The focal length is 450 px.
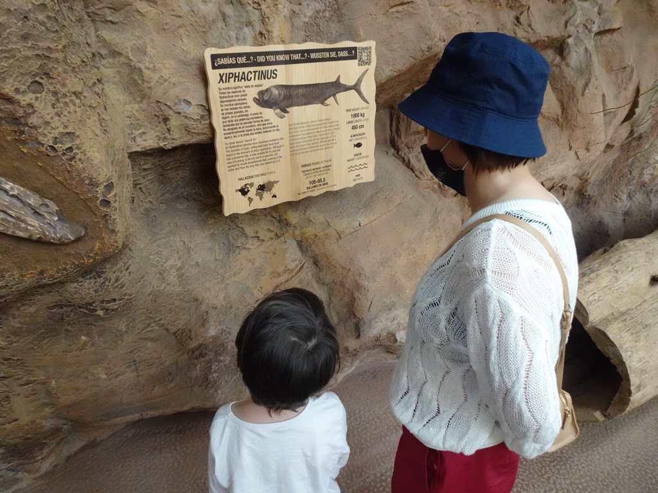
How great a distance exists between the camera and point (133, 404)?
216cm

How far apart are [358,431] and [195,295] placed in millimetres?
1197

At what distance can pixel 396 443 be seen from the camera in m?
2.43

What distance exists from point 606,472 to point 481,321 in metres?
2.18

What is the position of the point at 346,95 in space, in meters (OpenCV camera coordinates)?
(0.08, -0.67, 1.98)

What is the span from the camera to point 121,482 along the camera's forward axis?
7.17 ft

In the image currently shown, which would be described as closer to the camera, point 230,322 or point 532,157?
point 532,157

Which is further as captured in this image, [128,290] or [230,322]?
[230,322]

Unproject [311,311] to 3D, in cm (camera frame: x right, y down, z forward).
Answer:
(-5, 19, 129)

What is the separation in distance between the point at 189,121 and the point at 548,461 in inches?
98.6

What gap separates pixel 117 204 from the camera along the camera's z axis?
1.52m

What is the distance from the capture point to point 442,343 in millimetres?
1079

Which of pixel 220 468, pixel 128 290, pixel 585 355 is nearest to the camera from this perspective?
pixel 220 468

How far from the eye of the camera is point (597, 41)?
3.14m

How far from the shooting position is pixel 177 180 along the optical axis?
6.55 feet

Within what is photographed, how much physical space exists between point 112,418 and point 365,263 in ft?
4.96

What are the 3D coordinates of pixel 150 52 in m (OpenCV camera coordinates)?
(-0.64, -0.69, 1.59)

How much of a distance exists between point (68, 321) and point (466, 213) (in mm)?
2398

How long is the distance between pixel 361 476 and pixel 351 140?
1679mm

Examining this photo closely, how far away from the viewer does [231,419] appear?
4.09 ft

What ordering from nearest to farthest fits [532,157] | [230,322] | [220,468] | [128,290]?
[532,157], [220,468], [128,290], [230,322]

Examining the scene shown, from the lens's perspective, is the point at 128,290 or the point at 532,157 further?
the point at 128,290

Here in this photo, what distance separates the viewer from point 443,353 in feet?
3.59
